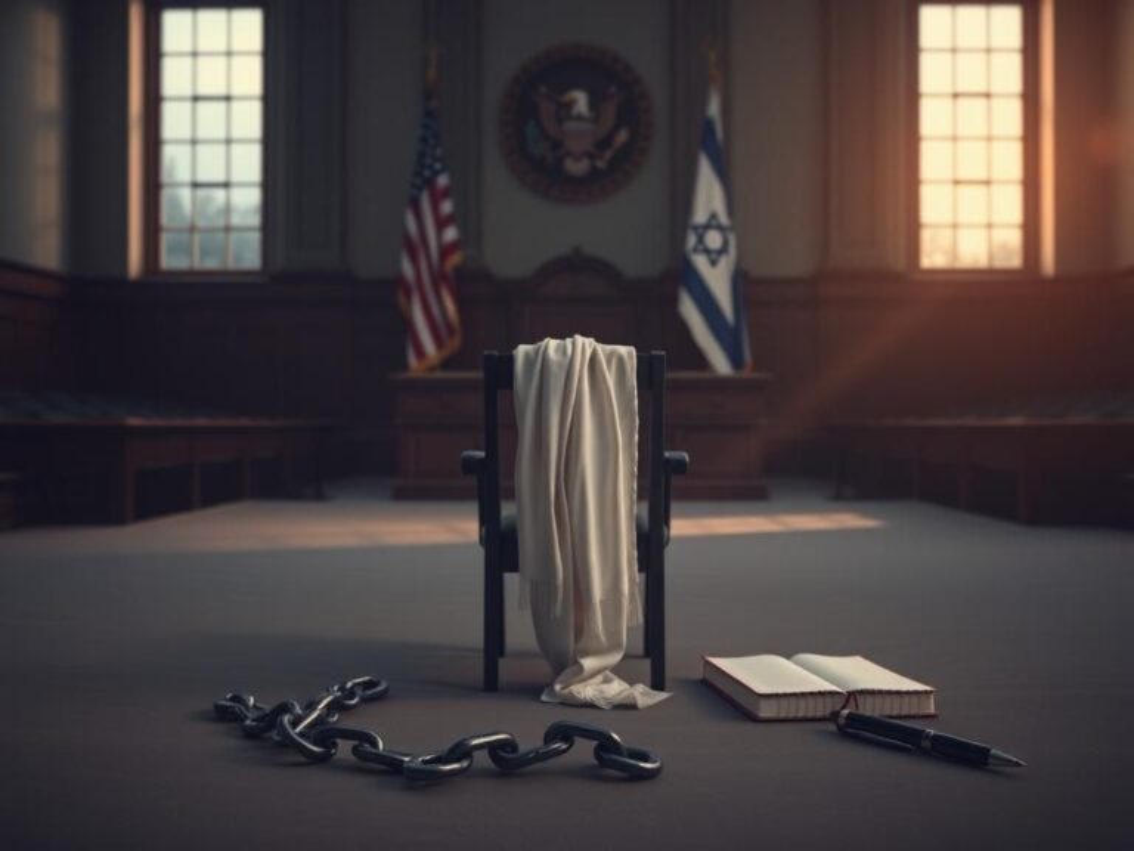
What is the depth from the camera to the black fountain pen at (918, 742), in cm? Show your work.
Opposite edges: (835, 716), (1023, 766)
True size across the view ≈ 32.2 cm
Size in the image = √((1023 - 835)² + (766 - 716)²) = 195 px
Focal length ≈ 1150 px
Distance from the camera = focal length × true size / size in the image = 1150 × 32.2 / 195 = 189.9 cm
